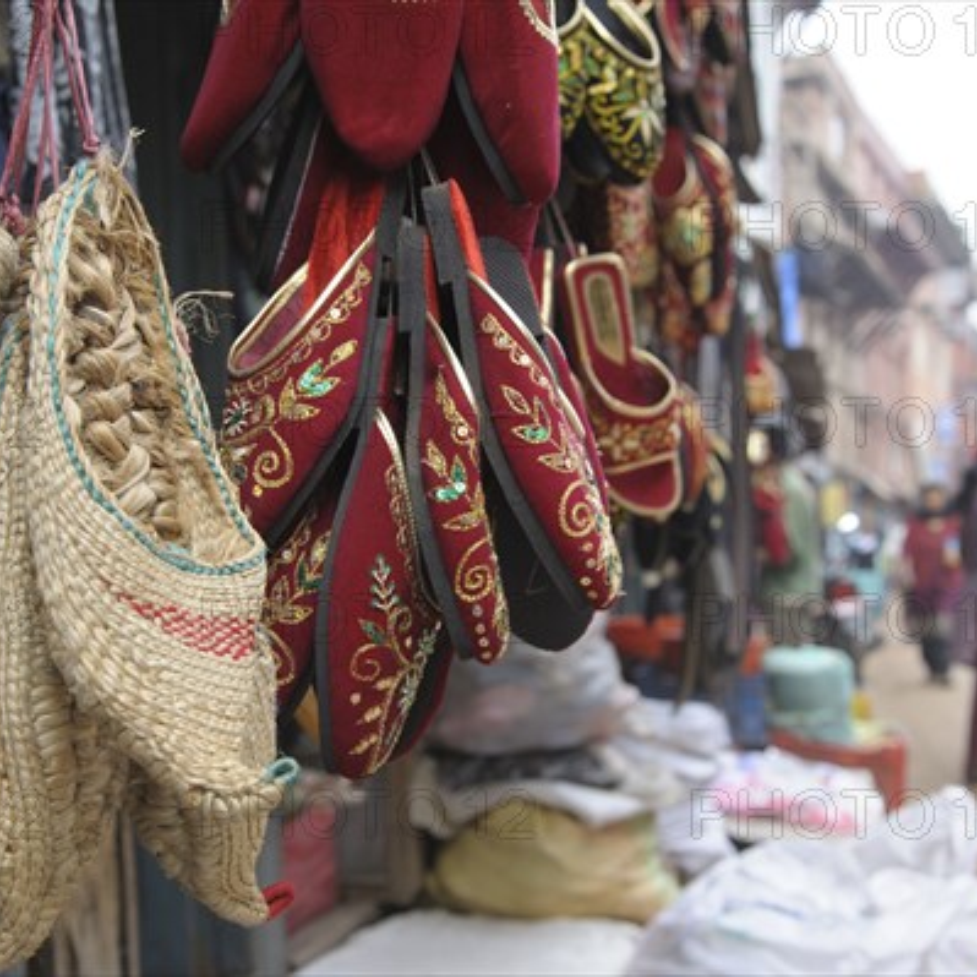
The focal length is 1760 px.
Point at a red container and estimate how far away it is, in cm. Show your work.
Position in the image: (858, 757)
Edges: (770, 733), (904, 774)
Size in pixels = √((904 - 770)² + (774 - 733)²) = 140 px
Physical size ≈ 36.0 cm
Distance from the camera = focal length × physical size / size in pixels = 1760 × 36.0 / 140 = 452.6 cm
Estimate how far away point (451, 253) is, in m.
1.666
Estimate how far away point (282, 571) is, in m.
1.639
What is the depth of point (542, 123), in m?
1.748
